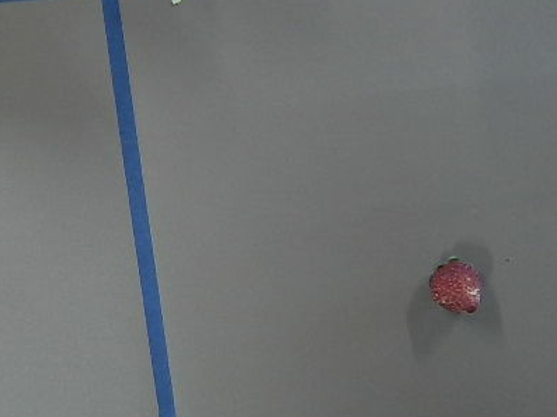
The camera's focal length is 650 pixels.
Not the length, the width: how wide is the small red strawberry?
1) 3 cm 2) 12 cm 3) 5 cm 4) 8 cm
1
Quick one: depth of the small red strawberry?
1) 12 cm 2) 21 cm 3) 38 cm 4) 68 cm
3
